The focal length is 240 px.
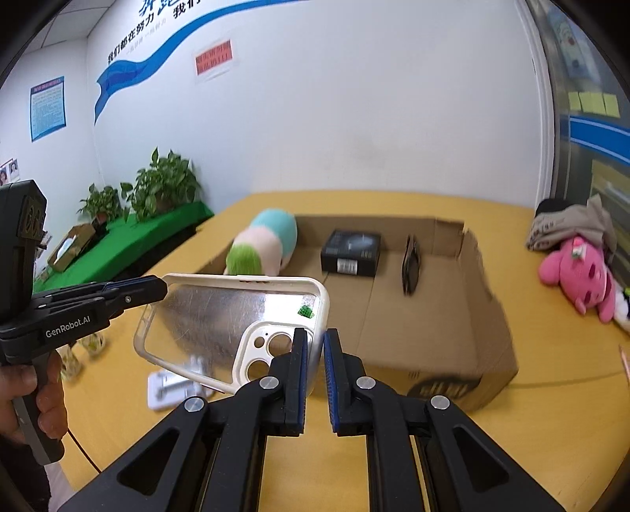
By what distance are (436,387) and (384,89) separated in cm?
88.9

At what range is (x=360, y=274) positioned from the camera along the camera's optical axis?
16.54 inches

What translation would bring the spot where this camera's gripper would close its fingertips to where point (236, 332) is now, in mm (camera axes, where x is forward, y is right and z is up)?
(13, -47, -1)

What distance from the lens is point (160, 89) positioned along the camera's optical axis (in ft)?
2.855

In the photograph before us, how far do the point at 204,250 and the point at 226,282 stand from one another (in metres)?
0.521

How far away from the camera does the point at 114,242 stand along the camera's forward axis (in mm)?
922

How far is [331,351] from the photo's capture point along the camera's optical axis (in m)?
0.098

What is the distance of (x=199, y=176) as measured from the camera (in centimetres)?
113.3

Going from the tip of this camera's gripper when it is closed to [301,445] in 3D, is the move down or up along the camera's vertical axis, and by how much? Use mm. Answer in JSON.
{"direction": "down", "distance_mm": 145}

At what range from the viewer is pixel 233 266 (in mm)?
364

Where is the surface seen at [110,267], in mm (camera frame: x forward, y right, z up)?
(742, -823, 19)

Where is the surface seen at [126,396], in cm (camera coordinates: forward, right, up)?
(25.6, -28.4, -19.2)

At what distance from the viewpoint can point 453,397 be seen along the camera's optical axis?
0.181 metres

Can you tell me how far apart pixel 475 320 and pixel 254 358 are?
1.007 ft

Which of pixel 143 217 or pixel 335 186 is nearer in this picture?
pixel 335 186

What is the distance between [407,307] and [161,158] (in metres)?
1.396

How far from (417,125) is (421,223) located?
0.515m

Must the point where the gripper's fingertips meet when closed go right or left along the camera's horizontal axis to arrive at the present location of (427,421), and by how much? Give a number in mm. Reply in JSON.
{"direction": "right", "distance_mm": 35}

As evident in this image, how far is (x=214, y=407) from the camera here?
67 millimetres

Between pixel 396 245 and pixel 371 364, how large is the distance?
332 mm

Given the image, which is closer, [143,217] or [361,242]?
[361,242]

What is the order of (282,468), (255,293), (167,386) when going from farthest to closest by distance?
(167,386)
(282,468)
(255,293)

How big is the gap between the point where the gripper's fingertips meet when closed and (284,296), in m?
0.033

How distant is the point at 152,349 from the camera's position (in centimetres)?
14.8

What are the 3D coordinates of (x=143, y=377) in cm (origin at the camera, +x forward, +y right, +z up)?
(28.8, -26.3, -16.7)

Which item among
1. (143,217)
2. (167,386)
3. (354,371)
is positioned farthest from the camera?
(143,217)

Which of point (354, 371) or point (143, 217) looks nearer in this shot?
point (354, 371)
